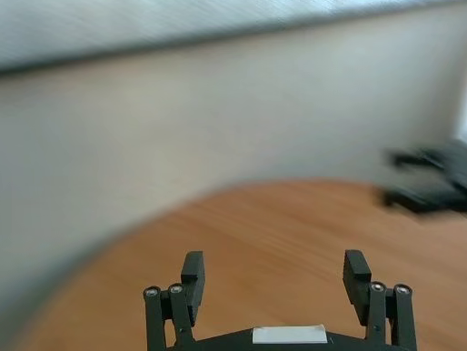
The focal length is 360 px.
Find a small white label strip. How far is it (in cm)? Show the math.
Position in the image: (312, 334)
Endpoints: (253, 334), (325, 334)
Size in pixels = 325 − 253 = 72 px
Physical size ≈ 2.3 cm
Distance = focal length × physical size / size in pixels = 360 × 2.3 / 72 = 11.5 cm
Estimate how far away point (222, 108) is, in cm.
56.2
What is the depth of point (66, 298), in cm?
40.2
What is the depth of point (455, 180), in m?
0.258
